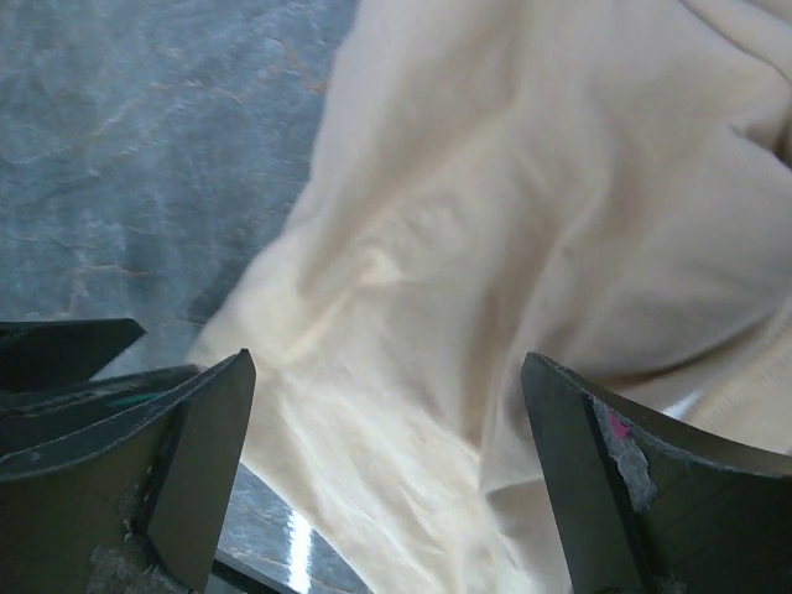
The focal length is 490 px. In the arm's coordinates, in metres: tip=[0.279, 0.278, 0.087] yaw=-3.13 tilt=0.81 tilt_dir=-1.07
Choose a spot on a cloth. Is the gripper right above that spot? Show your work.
Cloth: at (551, 178)
Where the gripper would land: (430, 339)
Error right in the image ≈ 0.040 m
Error up in the image ≈ 0.057 m
Image right, in the arm's axes = (cos(yaw), sin(yaw)) = (cos(-3.13), sin(-3.13)) = (-1.000, -0.012)
Image up, in the arm's axes = (-sin(yaw), cos(yaw)) = (0.012, -1.000)
Move = error right · image right + error up · image up = 0.040 · (-1.000, -0.012) + 0.057 · (0.012, -1.000) = (-0.039, -0.057) m
Goal = tip + move = (0.279, 0.278) + (-0.039, -0.057) = (0.240, 0.221) m
Length of the move = √((-0.039)² + (-0.057)²) = 0.069 m
Lined up (within 0.02 m)? 0.069 ≥ 0.02, so no
